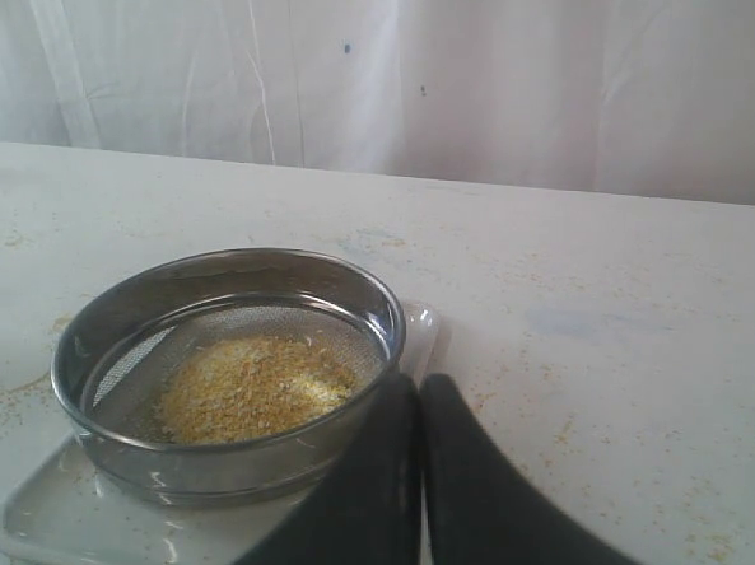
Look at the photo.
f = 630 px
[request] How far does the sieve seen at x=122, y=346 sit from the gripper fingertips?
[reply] 37.0 cm
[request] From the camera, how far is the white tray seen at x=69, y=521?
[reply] 32.6 cm
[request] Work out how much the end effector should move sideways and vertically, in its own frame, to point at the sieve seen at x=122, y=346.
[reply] Left by 19.2 cm, down by 13.5 cm
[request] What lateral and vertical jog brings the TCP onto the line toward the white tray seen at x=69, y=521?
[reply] Left by 17.3 cm, down by 16.8 cm
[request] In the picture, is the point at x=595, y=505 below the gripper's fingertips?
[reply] Yes
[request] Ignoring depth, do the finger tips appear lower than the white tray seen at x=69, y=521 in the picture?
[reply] No
